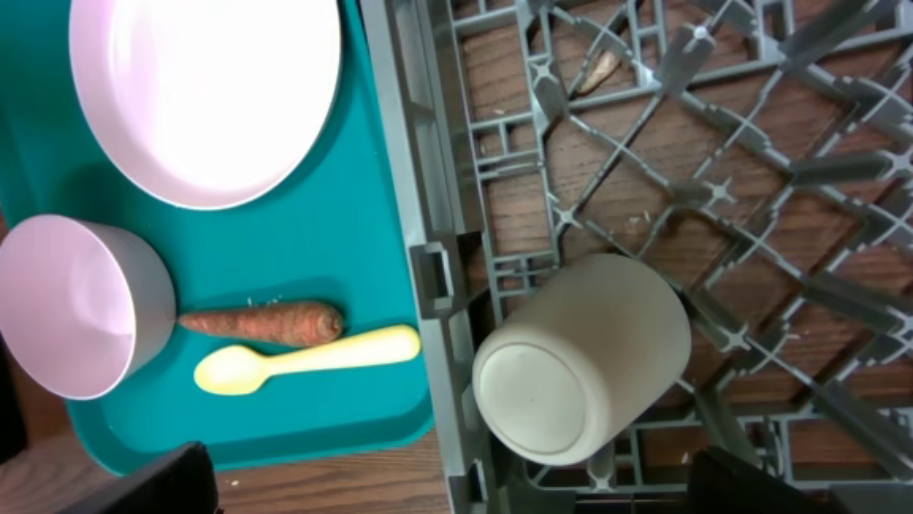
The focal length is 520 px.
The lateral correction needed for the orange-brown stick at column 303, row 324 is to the left.
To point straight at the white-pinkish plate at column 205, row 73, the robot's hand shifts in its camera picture up.
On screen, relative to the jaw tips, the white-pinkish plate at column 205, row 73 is higher.
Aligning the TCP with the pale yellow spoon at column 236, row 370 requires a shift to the left.
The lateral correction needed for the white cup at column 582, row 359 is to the right.
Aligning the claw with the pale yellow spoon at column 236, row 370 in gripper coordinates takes 140 mm left and 120 mm down.
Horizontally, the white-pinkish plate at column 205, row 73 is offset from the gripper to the left.
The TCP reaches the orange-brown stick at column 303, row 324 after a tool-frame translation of 87 mm left, 77 mm down and 194 mm forward.
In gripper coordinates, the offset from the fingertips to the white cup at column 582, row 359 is 44 mm right, 23 mm down and 74 mm forward.
